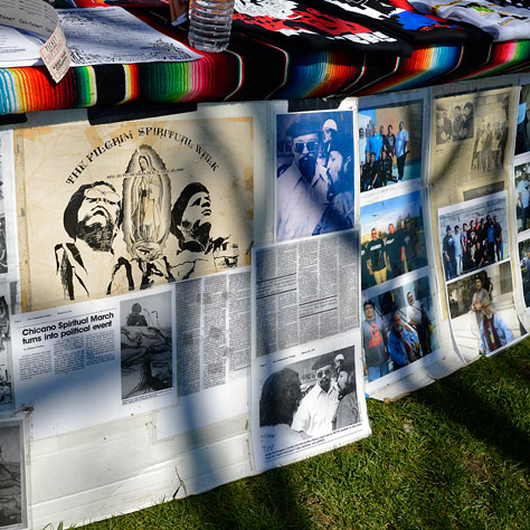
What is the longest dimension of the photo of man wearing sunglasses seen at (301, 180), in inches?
Probably 8.2 in.
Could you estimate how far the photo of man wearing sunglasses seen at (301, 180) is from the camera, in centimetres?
Roughly 173.9 cm.
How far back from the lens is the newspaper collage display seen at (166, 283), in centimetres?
Around 162.5 cm.
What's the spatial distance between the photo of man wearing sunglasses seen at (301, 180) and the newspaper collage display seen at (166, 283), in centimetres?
They're about 30.2 cm apart.
